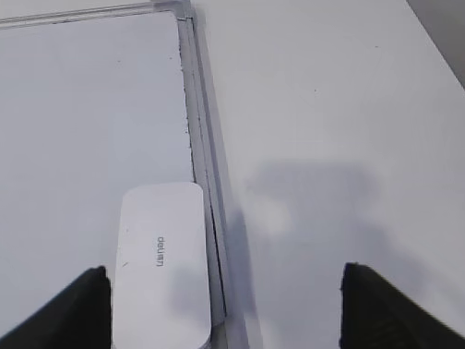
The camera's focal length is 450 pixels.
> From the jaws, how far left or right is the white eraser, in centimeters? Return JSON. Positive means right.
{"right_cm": -3.9}
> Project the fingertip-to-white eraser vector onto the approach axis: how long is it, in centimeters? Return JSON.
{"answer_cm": 15.3}
